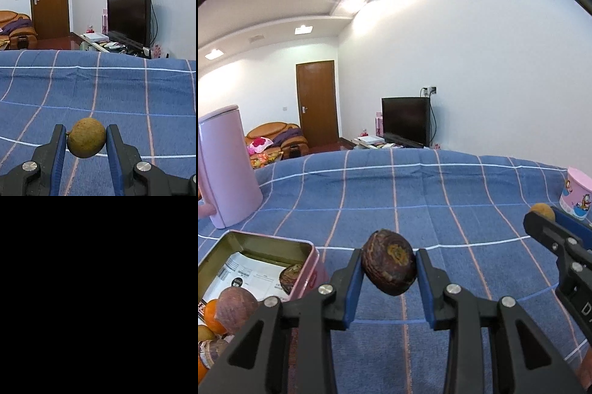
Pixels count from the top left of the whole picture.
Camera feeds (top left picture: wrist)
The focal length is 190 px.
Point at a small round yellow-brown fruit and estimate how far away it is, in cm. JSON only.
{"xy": [86, 138], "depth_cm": 11.0}
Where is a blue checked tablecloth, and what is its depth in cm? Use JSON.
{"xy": [143, 96], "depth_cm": 31.4}
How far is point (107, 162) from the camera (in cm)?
20.5
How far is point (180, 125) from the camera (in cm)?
25.2
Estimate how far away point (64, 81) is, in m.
0.351
